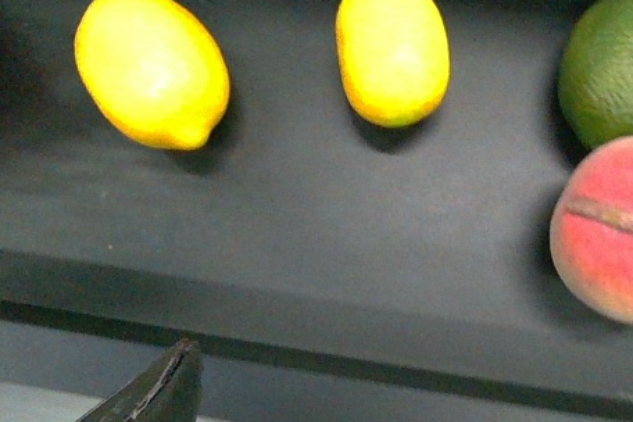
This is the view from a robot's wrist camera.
### If only the right half of the picture were kept, would the green fruit near column 623, row 60 be cropped out?
no

### When the gripper slides sideways to push the small yellow oval lemon near column 152, row 70, which side of the gripper leads, left or right, from the camera's view?
left

### Suppose the image is rotated so its left edge becomes the top edge. Would the green fruit near column 623, row 60 be above or below the small yellow oval lemon near column 152, row 70?
below

